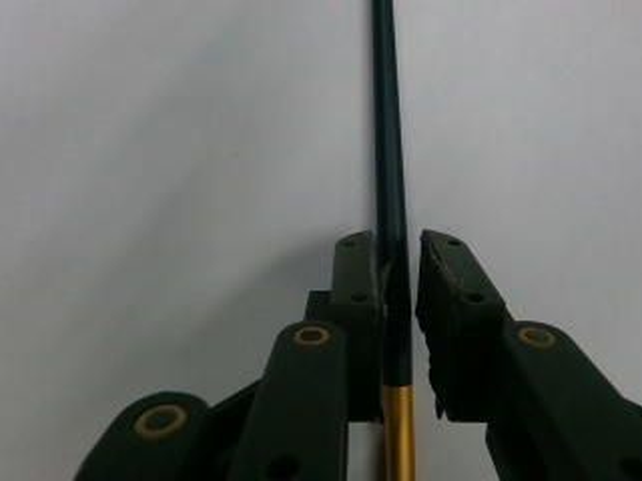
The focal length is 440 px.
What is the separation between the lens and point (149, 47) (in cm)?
11.2

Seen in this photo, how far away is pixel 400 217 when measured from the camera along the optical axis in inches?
4.05

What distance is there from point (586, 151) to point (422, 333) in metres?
0.072

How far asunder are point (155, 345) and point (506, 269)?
9.4 centimetres

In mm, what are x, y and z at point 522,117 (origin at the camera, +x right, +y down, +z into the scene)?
(56, -34, 116)

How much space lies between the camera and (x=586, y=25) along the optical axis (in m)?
0.117

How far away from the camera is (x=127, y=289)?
11.2 cm

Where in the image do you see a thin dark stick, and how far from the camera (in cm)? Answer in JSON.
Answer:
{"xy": [388, 141], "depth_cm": 11.1}

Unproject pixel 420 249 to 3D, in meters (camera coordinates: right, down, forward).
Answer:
(0.024, 0.002, 0.105)

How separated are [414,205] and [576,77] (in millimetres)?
60

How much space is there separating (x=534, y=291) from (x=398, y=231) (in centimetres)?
4.8

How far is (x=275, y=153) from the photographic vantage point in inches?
4.46

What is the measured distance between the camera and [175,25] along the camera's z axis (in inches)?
4.42

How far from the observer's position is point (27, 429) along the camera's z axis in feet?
0.364

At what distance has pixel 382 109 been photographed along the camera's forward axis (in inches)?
4.40
